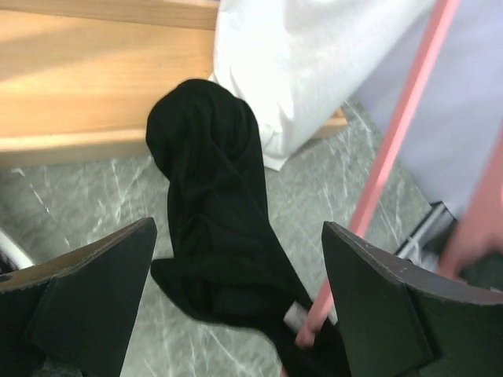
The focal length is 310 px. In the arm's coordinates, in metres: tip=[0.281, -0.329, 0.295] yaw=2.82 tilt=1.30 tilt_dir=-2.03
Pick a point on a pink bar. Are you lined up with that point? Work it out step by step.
Pink bar: at (479, 232)
Going straight down, the gripper lands at: (150, 280)
Offset right in the picture ≈ 0.091 m
Offset up in the picture ≈ -0.005 m (as if seen from straight overhead; perspective puts the point's pixel above the landing spot)
Picture right, in the arm's axes = (cos(yaw), sin(yaw)) = (cos(2.82), sin(2.82)) = (-0.949, 0.316)
Picture up, in the arm's axes = (-sin(yaw), cos(yaw)) = (-0.316, -0.949)
Move = offset right × picture right + offset up × picture up = 0.091 × (-0.949, 0.316) + (-0.005) × (-0.316, -0.949) = (-0.085, 0.034) m
Goal = tip + move = (0.281, -0.329) + (-0.085, 0.034) = (0.196, -0.295) m
Length of the move = √((-0.085)² + 0.034²) = 0.092 m
Lined up (within 0.02 m)? 0.092 ≥ 0.02, so no
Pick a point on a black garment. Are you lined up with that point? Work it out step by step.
Black garment: at (210, 161)
Going straight down, the gripper lands at: (150, 280)
Offset right in the picture ≈ 0.049 m
Offset up in the picture ≈ 0.150 m
Picture right, in the arm's axes = (cos(yaw), sin(yaw)) = (cos(2.82), sin(2.82)) = (-0.949, 0.316)
Picture up, in the arm's axes = (-sin(yaw), cos(yaw)) = (-0.316, -0.949)
Move = offset right × picture right + offset up × picture up = 0.049 × (-0.949, 0.316) + 0.150 × (-0.316, -0.949) = (-0.094, -0.127) m
Goal = tip + move = (0.281, -0.329) + (-0.094, -0.127) = (0.187, -0.456) m
Length of the move = √((-0.094)² + (-0.127)²) = 0.158 m
Lined up (within 0.02 m)? 0.158 ≥ 0.02, so no
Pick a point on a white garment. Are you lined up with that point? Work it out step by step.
White garment: at (294, 58)
Going straight down, the gripper lands at: (150, 280)
Offset right in the picture ≈ 0.129 m
Offset up in the picture ≈ 0.282 m
Picture right, in the arm's axes = (cos(yaw), sin(yaw)) = (cos(2.82), sin(2.82)) = (-0.949, 0.316)
Picture up, in the arm's axes = (-sin(yaw), cos(yaw)) = (-0.316, -0.949)
Move = offset right × picture right + offset up × picture up = 0.129 × (-0.949, 0.316) + 0.282 × (-0.316, -0.949) = (-0.212, -0.227) m
Goal = tip + move = (0.281, -0.329) + (-0.212, -0.227) = (0.069, -0.556) m
Length of the move = √((-0.212)² + (-0.227)²) = 0.311 m
Lined up (within 0.02 m)? 0.311 ≥ 0.02, so no
